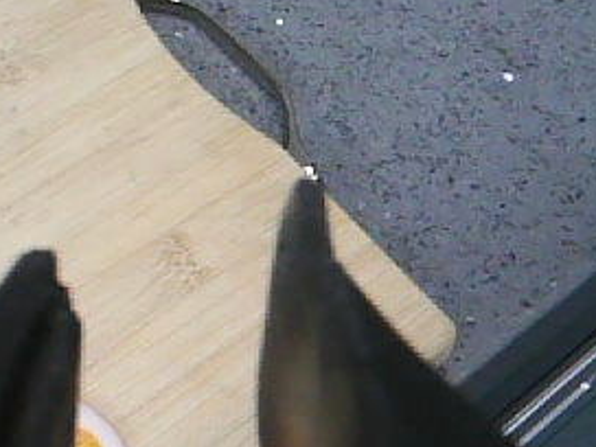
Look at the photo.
Figure out whether the spot at <204, 134> or the spot at <209, 419> is nearer the camera. Answer in a sentence.
Of the spot at <209, 419> and the spot at <204, 134>, the lower depth value goes to the spot at <209, 419>.
In this picture, how far from the camera is the spot at <207, 198>? Answer in cm. Answer in a sentence.
The estimated depth of the spot at <207, 198> from the camera is 32.1 centimetres.
Is the camera more than 10 centimetres away from the spot at <500, 95>? (Y/N)
Y.
How much distance separates the camera from the spot at <557, 202>? Answer in cm. Answer in a sentence.
The range from the camera to the spot at <557, 202> is 34.5 centimetres.
Give me the range from the camera to the spot at <23, 29>. Answer in cm. Answer in a sentence.
The range from the camera to the spot at <23, 29> is 35.2 centimetres.
At what distance from the camera does the spot at <215, 117> appear? Answer in cm. Answer in a sentence.
The depth of the spot at <215, 117> is 33.6 centimetres.
